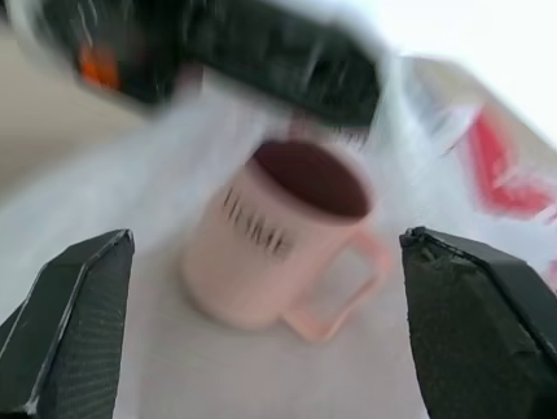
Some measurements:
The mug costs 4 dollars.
Q: If you measured straight from the spot at pixel [359, 223] to the pink mug near [275, 234] with a ruler, what would you get in inches?
A: 1.6 inches.
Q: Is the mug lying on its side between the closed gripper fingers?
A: No, it isn't.
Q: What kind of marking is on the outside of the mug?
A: Dark printed lettering
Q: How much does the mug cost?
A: 4 dollars
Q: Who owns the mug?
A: The photo doesn't show who owns the mug.
